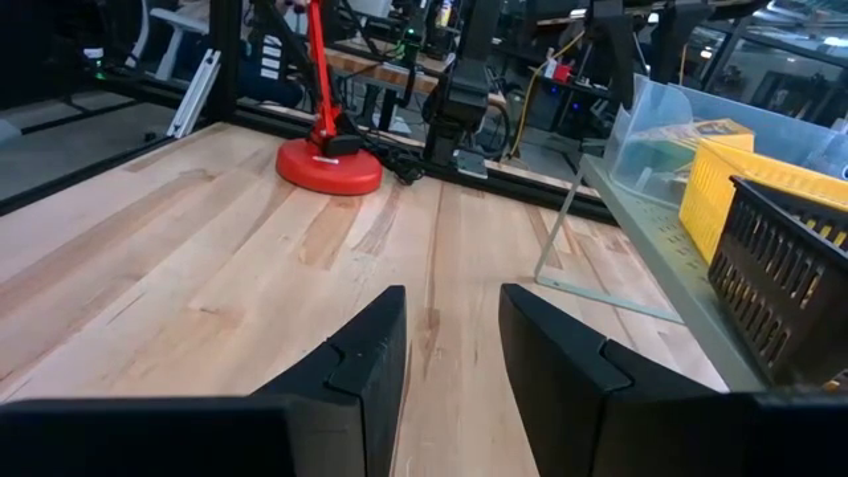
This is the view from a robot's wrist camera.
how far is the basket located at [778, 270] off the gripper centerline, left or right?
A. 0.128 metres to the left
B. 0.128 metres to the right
B
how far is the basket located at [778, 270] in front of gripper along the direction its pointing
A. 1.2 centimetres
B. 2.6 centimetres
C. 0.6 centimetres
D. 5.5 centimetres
D
